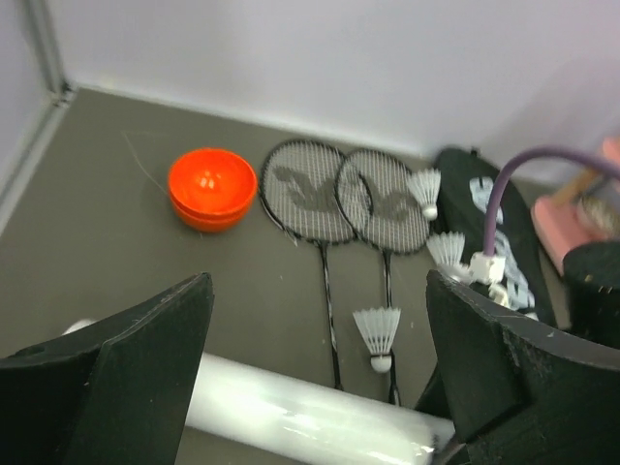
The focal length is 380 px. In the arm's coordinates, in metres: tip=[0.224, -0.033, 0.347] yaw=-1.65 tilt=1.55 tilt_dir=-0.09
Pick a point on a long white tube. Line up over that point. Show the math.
Long white tube: pixel (294, 418)
Going straight down, the gripper lands at: (240, 416)
Gap right in the image ≈ 0.042 m
Gap up in the image ≈ -0.002 m
Image right, in the arm's axes = (cos(yaw), sin(yaw)) = (cos(-1.65), sin(-1.65)) = (-0.079, -0.997)
Image up, in the arm's axes = (-sin(yaw), cos(yaw)) = (0.997, -0.079)
Move = gap right · image right + gap up · image up = 0.042 · (-0.079, -0.997) + (-0.002) · (0.997, -0.079) = (-0.005, -0.042) m
Target = tip + move = (0.224, -0.033) + (-0.005, -0.042) = (0.219, -0.075) m
Length of the move = √((-0.005)² + (-0.042)²) = 0.042 m
Already lined up (within 0.02 m)? 0.042 ≥ 0.02, so no
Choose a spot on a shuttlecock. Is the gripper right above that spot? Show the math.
Shuttlecock: pixel (378, 324)
Going straight down, the gripper lands at: (240, 416)
Gap right in the image ≈ 0.170 m
Gap up in the image ≈ 0.139 m
Image right, in the arm's axes = (cos(yaw), sin(yaw)) = (cos(-1.65), sin(-1.65)) = (-0.079, -0.997)
Image up, in the arm's axes = (-sin(yaw), cos(yaw)) = (0.997, -0.079)
Move = gap right · image right + gap up · image up = 0.170 · (-0.079, -0.997) + 0.139 · (0.997, -0.079) = (0.125, -0.180) m
Target = tip + move = (0.224, -0.033) + (0.125, -0.180) = (0.349, -0.213) m
Length of the move = √(0.125² + (-0.180)²) = 0.219 m
Lined up (within 0.02 m)? 0.219 ≥ 0.02, so no
